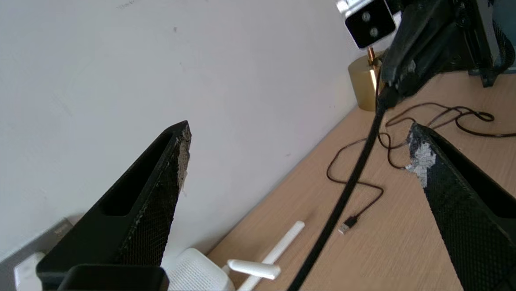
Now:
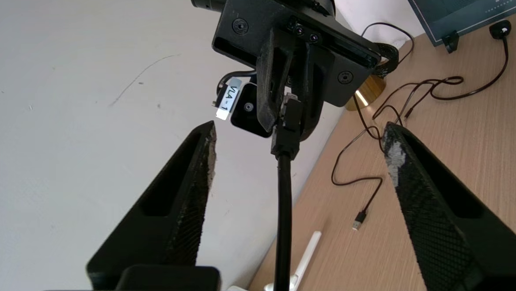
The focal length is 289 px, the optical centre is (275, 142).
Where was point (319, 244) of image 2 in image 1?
[299, 235]
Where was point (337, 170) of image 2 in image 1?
[335, 165]
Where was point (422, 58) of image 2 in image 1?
[452, 83]
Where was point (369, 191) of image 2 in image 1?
[365, 197]
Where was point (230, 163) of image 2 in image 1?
[231, 121]
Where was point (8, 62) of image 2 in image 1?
out of view
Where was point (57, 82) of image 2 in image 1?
out of view
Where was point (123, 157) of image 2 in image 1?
[120, 73]
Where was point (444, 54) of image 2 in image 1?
[478, 87]
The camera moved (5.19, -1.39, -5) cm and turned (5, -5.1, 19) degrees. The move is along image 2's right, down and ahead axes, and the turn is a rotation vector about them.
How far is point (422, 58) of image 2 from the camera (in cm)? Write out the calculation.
In image 1: (452, 83)
Lens distortion: small
Corrected for the turn = (452, 83) rotated by (-5, 5.1, -19) degrees = (458, 46)
Disparity in x = 458 − 422 = 36 px
Pixels from centre = 458 − 275 = 183 px
Depth = (focal length × move right − pixels from centre × move ahead) ÷ disparity = (289 × 5.19 − 183 × (-5)) ÷ 36 = (1499.91 − (-915)) ÷ 36 = 2414.91 ÷ 36 = 67.1 cm
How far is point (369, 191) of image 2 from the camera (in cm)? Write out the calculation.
In image 1: (365, 197)
Lens distortion: small
Corrected for the turn = (365, 197) rotated by (-5, 5.1, -19) degrees = (414, 187)
Disparity in x = 414 − 369 = 45 px
Pixels from centre = 414 − 275 = 139 px
Depth = (focal length × move right − pixels from centre × move ahead) ÷ disparity = (289 × 5.19 − 139 × (-5)) ÷ 45 = (1499.91 − (-695)) ÷ 45 = 2194.91 ÷ 45 = 48.8 cm
